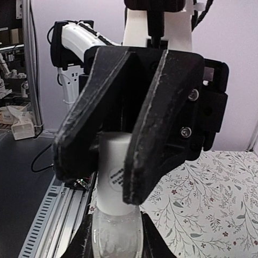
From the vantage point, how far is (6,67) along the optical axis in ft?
3.219

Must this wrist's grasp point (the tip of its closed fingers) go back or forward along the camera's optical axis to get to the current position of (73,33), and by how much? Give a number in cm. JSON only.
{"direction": "forward", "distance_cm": 24.6}

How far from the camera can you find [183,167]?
0.638 meters

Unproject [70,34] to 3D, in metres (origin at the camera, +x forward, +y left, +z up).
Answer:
(0.344, 0.123, 0.205)

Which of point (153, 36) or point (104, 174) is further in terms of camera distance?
point (153, 36)

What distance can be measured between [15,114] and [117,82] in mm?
808

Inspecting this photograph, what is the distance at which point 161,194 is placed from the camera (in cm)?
52.6

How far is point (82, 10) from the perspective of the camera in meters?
0.530

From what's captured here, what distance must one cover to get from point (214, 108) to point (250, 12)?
2.369ft

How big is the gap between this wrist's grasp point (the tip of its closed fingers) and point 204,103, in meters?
0.089

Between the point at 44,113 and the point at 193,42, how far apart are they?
0.666 metres

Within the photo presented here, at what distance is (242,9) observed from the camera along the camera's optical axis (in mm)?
502

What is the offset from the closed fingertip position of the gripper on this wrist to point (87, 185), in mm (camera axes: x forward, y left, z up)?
(426, 117, -116)

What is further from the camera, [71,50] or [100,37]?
[71,50]

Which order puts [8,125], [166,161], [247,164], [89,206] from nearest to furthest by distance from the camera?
[166,161]
[89,206]
[247,164]
[8,125]

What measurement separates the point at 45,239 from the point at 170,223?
324 mm

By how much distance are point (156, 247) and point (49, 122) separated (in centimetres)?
78.7

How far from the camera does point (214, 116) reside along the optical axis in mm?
110

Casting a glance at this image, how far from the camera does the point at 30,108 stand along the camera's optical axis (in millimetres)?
810

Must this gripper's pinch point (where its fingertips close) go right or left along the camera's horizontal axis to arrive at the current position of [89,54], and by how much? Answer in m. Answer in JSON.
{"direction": "left", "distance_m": 0.019}

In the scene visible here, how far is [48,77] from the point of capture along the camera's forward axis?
65.6 centimetres

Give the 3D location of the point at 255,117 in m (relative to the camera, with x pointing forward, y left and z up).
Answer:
(0.729, -0.603, 0.050)

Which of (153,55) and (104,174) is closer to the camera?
(104,174)

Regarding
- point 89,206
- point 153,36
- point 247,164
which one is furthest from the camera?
point 247,164

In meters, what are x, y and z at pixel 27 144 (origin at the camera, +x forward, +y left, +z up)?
(0.679, 0.423, -0.065)

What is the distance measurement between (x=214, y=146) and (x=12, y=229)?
2.795ft

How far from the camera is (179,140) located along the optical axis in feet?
0.321
